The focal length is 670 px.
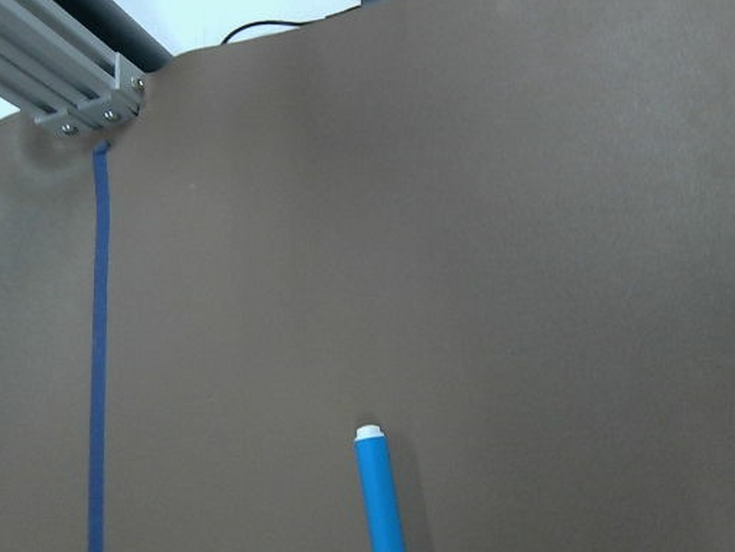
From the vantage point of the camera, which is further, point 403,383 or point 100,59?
point 100,59

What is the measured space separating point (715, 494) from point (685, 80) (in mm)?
206

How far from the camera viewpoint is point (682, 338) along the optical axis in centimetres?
31.1

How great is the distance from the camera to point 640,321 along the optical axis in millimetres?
320

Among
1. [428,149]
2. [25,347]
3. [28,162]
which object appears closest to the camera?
[428,149]

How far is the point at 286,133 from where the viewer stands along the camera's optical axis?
1.393 feet

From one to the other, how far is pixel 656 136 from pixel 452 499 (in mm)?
212

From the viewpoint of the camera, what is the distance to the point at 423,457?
0.34 m

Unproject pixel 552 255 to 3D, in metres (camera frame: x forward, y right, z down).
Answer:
(0.343, 0.096, -0.011)

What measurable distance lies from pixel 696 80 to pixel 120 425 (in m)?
0.38

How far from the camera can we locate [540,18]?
38.1 centimetres

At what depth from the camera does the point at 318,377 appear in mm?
373

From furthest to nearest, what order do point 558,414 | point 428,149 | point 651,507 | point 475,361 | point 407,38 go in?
point 407,38 → point 428,149 → point 475,361 → point 558,414 → point 651,507

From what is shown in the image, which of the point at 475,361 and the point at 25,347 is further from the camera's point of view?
the point at 25,347

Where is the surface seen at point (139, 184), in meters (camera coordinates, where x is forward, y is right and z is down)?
(0.455, -0.154, -0.062)

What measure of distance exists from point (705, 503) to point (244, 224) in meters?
0.29

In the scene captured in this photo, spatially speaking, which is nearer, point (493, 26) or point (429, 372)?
point (429, 372)

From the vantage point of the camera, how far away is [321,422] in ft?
1.20

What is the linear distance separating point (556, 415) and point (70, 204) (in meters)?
0.36

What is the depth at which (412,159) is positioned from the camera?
1.271ft

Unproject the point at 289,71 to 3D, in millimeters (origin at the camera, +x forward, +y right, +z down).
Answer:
(436, -51, -134)

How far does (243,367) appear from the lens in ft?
1.28

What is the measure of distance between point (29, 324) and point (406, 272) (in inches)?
10.55
